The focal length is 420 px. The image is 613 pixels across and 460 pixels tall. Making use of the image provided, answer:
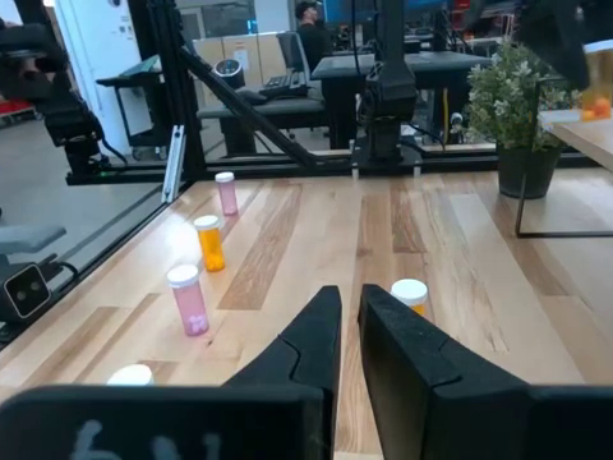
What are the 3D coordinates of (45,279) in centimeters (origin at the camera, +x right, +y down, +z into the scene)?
(-28.0, 5.3, 44.4)

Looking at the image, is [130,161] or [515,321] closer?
[515,321]

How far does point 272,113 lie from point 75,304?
81.0cm

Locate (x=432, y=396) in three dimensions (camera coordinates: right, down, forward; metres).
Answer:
(0.018, 0.024, 0.060)

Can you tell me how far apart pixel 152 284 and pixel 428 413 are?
455 millimetres

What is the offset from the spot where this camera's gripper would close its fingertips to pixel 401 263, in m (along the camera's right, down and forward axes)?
(0.095, 0.019, 0.356)

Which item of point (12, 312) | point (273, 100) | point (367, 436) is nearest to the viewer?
point (367, 436)

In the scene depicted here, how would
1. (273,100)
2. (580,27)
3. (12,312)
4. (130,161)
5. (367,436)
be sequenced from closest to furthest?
(367,436) → (580,27) → (12,312) → (130,161) → (273,100)

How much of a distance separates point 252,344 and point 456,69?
38.93 inches

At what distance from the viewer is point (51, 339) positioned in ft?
1.298

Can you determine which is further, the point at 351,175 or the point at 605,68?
the point at 351,175

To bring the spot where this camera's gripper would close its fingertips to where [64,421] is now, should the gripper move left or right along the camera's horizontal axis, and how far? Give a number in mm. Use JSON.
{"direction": "left", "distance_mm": 33}

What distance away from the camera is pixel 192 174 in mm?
794

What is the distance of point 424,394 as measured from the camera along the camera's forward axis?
63mm

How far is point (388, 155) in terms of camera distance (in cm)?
72.7

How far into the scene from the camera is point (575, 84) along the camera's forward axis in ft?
1.146

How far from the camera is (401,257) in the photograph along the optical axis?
47.7 centimetres

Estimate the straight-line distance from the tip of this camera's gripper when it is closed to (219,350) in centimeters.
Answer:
28.1

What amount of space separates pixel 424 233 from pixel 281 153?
401 millimetres

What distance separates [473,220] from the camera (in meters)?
0.549

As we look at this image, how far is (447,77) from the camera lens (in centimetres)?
109.2

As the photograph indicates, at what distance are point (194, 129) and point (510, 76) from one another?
0.527 m

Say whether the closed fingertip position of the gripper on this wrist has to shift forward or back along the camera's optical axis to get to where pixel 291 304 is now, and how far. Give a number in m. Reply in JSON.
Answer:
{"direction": "forward", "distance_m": 0.304}

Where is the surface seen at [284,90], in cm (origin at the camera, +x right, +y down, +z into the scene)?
(-6.5, -41.1, 121.6)

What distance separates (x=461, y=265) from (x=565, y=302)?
4.15 inches

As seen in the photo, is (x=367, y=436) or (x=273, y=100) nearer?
(x=367, y=436)

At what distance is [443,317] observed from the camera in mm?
373
